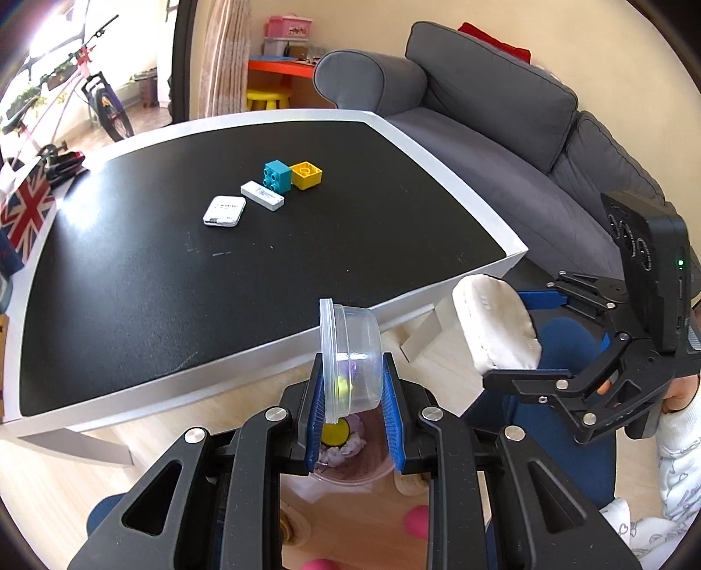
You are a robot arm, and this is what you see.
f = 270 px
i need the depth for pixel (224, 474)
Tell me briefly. Maybe 6.2 cm.
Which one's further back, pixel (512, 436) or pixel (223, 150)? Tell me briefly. Probably pixel (223, 150).
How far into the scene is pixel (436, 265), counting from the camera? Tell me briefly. Close to 29.4 cm.
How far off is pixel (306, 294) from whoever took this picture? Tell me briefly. 23.2 cm from the camera.
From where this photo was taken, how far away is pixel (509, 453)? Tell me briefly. About 5.6 cm from the camera.
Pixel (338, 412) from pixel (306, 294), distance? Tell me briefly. They're about 14.1 cm apart.
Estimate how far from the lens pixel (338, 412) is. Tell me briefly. I'd estimate 10.6 cm.
